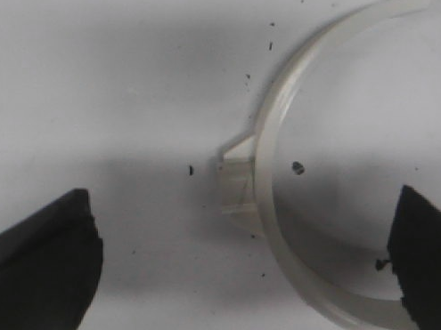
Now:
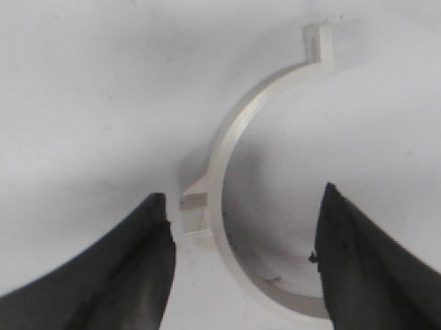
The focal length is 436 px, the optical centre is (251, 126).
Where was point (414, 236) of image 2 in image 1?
out of view
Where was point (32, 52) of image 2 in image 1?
out of view
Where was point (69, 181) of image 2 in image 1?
out of view
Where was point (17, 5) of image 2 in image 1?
out of view
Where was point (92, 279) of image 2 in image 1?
on the gripper
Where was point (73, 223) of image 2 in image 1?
out of view
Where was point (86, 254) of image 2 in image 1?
on the gripper
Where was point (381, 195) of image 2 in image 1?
out of view
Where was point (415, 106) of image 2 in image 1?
out of view
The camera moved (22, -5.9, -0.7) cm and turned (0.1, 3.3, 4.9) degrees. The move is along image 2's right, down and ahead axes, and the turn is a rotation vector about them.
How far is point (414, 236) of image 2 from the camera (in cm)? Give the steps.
Match in image 1: out of view, so can't triangulate
Depth by eye: about 21.3 cm
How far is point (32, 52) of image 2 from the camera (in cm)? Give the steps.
Match in image 1: out of view, so can't triangulate
Depth by eye: about 17.7 cm
